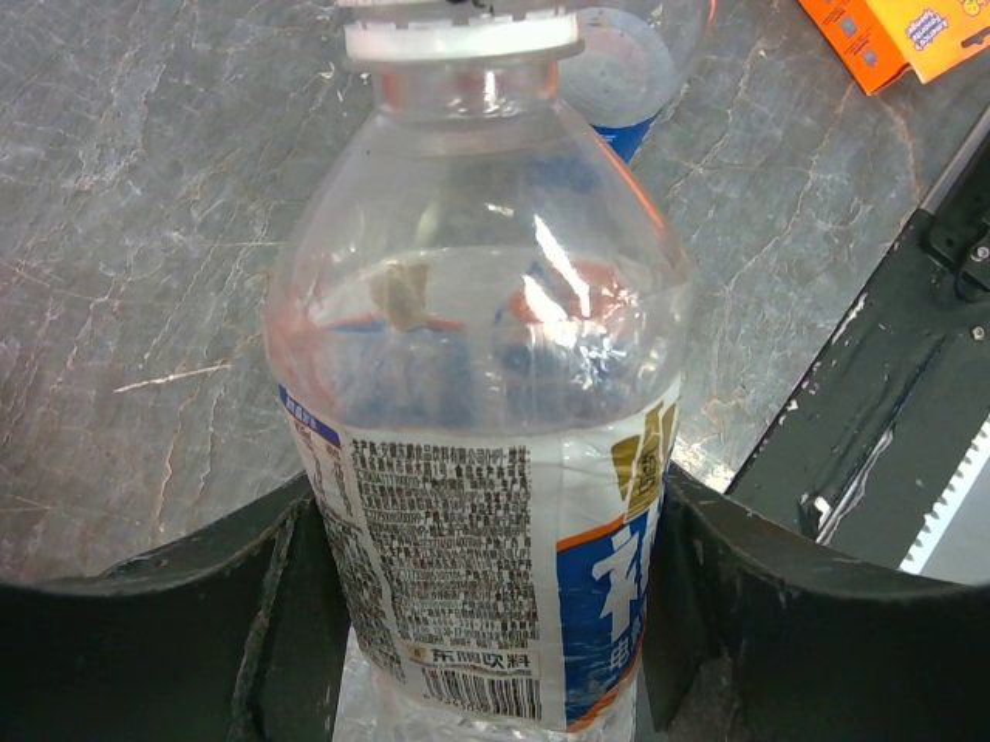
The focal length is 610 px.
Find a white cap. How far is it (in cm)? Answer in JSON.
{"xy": [438, 39], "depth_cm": 7.5}
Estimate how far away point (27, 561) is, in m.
0.342
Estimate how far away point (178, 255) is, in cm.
37.4
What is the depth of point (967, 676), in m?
0.046
